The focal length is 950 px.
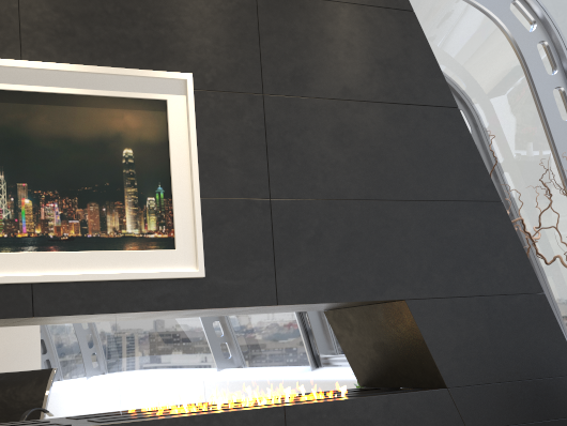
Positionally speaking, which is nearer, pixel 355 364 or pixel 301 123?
pixel 301 123

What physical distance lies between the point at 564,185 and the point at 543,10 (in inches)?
43.6

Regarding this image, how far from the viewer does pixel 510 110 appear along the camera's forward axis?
5.74 meters

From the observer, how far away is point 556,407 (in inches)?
172

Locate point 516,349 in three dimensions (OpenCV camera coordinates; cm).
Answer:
(107, 63, 432)

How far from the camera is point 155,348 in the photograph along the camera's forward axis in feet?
13.0

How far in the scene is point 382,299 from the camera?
4.04m

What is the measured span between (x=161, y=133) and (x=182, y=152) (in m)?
0.11

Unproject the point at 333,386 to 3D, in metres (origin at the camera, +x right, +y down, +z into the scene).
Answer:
(0.22, 0.76, 4.08)

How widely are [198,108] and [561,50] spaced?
303 centimetres

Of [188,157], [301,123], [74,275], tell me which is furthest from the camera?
[301,123]

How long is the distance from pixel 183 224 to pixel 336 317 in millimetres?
1024

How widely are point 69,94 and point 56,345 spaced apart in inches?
38.9

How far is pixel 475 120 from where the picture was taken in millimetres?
5611

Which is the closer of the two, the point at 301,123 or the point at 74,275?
the point at 74,275

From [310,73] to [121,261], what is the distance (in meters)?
1.17

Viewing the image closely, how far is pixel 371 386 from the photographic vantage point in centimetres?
438

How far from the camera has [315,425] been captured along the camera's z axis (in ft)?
12.5

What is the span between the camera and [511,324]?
433cm

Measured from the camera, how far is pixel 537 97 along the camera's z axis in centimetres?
584

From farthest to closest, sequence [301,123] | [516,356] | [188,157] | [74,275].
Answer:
[516,356] → [301,123] → [188,157] → [74,275]

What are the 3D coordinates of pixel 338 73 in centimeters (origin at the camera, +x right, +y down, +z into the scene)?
(24, -60, 412)

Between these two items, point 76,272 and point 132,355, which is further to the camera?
point 132,355
